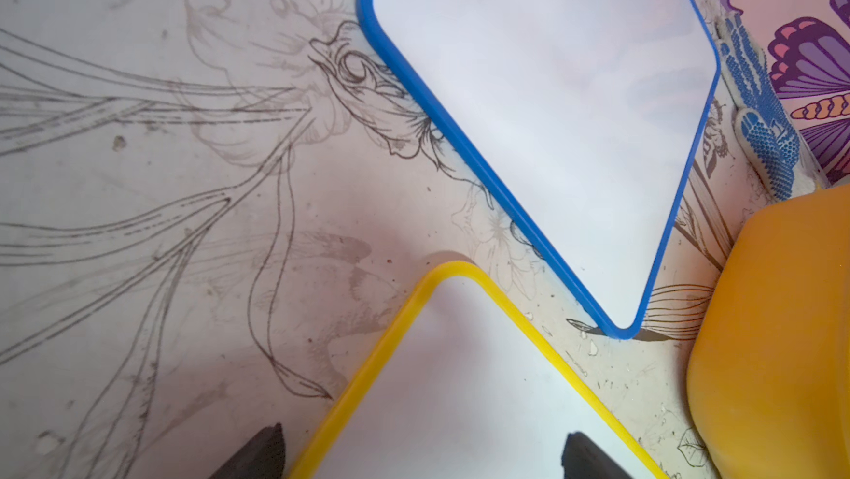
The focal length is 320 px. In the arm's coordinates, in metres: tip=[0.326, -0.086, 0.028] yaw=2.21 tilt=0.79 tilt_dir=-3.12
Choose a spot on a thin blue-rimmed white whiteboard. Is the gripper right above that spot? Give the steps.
Thin blue-rimmed white whiteboard: at (562, 79)
Where the gripper would land: (396, 428)
Gap right in the image ≈ 0.097 m
Gap up in the image ≈ 0.157 m
Image right, in the arm's axes = (cos(yaw), sin(yaw)) = (cos(2.21), sin(2.21)) = (-0.597, 0.803)
Image up, in the arm's axes = (-sin(yaw), cos(yaw)) = (-0.803, -0.597)
Move = gap right × image right + gap up × image up = 0.097 × (-0.597, 0.803) + 0.157 × (-0.803, -0.597) = (-0.184, -0.016) m
Goal = tip + move = (0.326, -0.086) + (-0.184, -0.016) = (0.142, -0.102) m
Distance to move = √((-0.184)² + (-0.016)²) = 0.185 m
Lined up (within 0.02 m)? 0.185 ≥ 0.02, so no
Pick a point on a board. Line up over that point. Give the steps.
Board: at (426, 473)
Where the gripper would land: (396, 428)
Gap right in the image ≈ 0.012 m
Gap up in the image ≈ -0.016 m
Image right, in the arm's axes = (cos(yaw), sin(yaw)) = (cos(2.21), sin(2.21)) = (-0.597, 0.803)
Image up, in the arm's axes = (-sin(yaw), cos(yaw)) = (-0.803, -0.597)
Move = gap right × image right + gap up × image up = 0.012 × (-0.597, 0.803) + (-0.016) × (-0.803, -0.597) = (0.006, 0.019) m
Goal = tip + move = (0.326, -0.086) + (0.006, 0.019) = (0.332, -0.067) m
Distance to move = √(0.006² + 0.019²) = 0.01992 m
Lined up to begin with (within 0.02 m)? 0.01992 < 0.02, so yes
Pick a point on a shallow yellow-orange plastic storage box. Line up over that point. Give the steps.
Shallow yellow-orange plastic storage box: at (796, 363)
Where the gripper would land: (396, 428)
Gap right in the image ≈ 0.187 m
Gap up in the image ≈ 0.013 m
Image right, in the arm's axes = (cos(yaw), sin(yaw)) = (cos(2.21), sin(2.21)) = (-0.597, 0.803)
Image up, in the arm's axes = (-sin(yaw), cos(yaw)) = (-0.803, -0.597)
Move = gap right × image right + gap up × image up = 0.187 × (-0.597, 0.803) + 0.013 × (-0.803, -0.597) = (-0.122, 0.142) m
Goal = tip + move = (0.326, -0.086) + (-0.122, 0.142) = (0.204, 0.056) m
Distance to move = √((-0.122)² + 0.142²) = 0.187 m
Lined up to begin with (within 0.02 m)? 0.187 ≥ 0.02, so no
